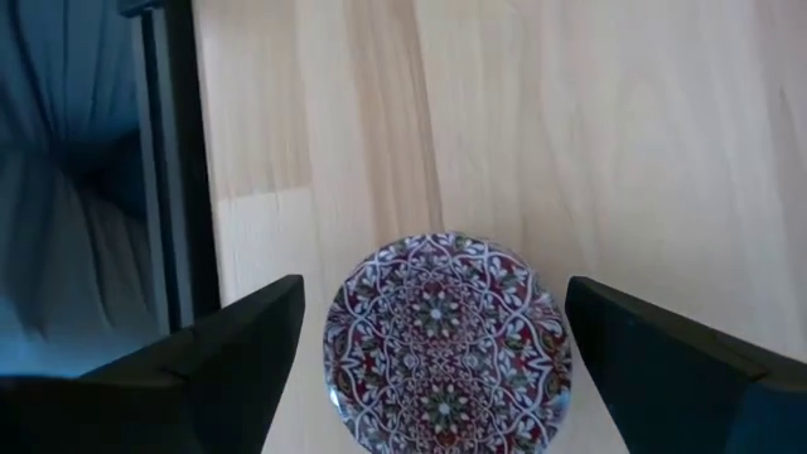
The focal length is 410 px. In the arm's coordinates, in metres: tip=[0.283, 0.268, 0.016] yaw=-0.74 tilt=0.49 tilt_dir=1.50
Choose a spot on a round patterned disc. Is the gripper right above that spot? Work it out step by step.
Round patterned disc: at (441, 341)
Spot straight below the gripper: (441, 294)
Error right in the image ≈ 0.002 m
Error up in the image ≈ -0.010 m
Image right, in the arm's axes = (cos(yaw), sin(yaw)) = (cos(-0.74), sin(-0.74)) = (0.738, -0.674)
Image up, in the arm's axes = (-sin(yaw), cos(yaw)) = (0.674, 0.738)
Move = error right · image right + error up · image up = 0.002 · (0.738, -0.674) + (-0.010) · (0.674, 0.738) = (-0.005, -0.009) m
New position = tip + move = (0.283, 0.268) + (-0.005, -0.009) = (0.278, 0.259) m
Distance to move = √((-0.005)² + (-0.009)²) = 0.010 m
Lined up (within 0.02 m)? 0.010 < 0.02, so yes
